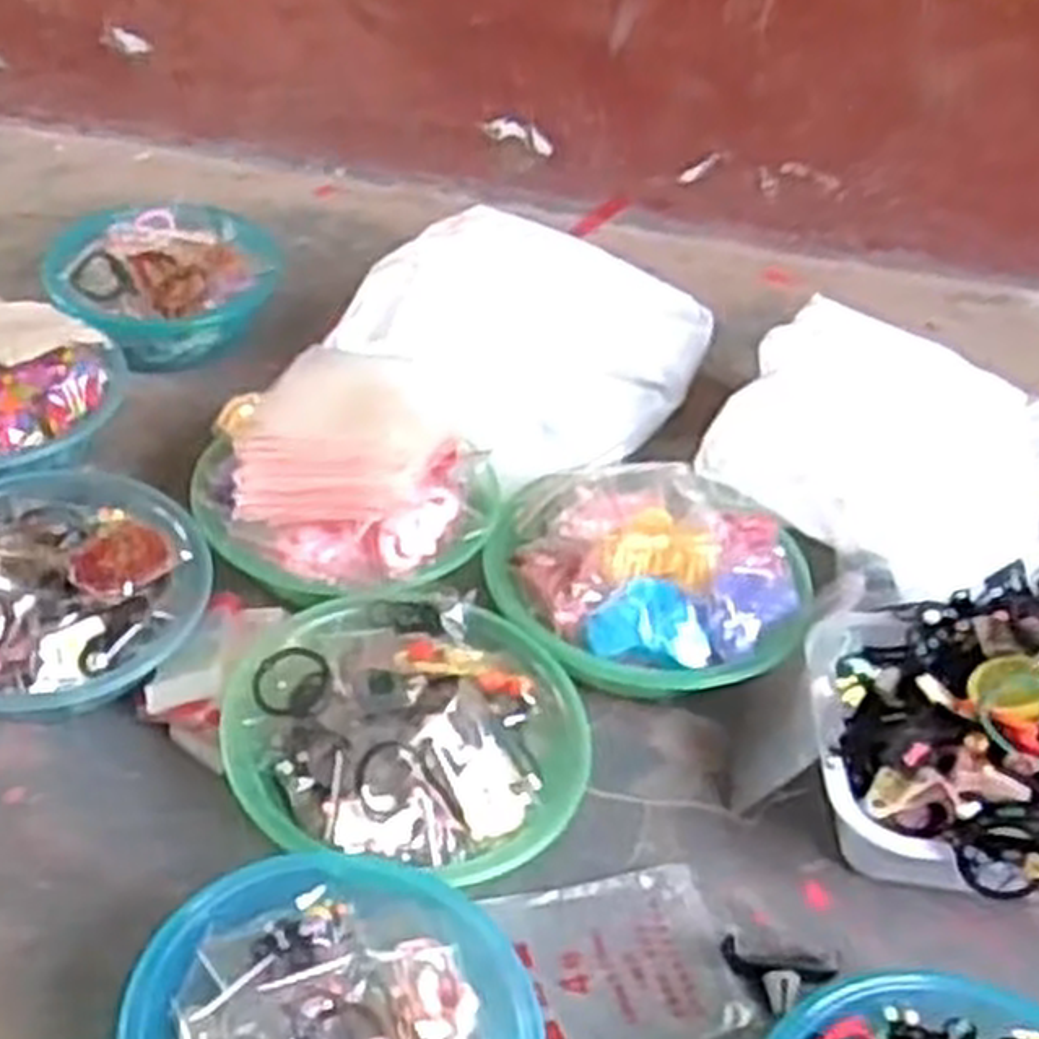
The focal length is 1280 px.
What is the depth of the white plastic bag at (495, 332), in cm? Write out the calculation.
Endpoints: (399, 245), (648, 440)
Real span ≈ 29.6 cm
Span in pixels = √((648 - 399)² + (440 - 245)²) = 316 px
Depth = focal length · real span / span in pixels = 1280 · 29.6 / 316 = 119.9 cm
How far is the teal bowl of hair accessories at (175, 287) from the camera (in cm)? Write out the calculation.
Endpoints: (39, 281), (279, 281)
Real span ≈ 23.9 cm
Span in pixels = 279 - 39 = 240 px
Depth = focal length · real span / span in pixels = 1280 · 23.9 / 240 = 127.5 cm
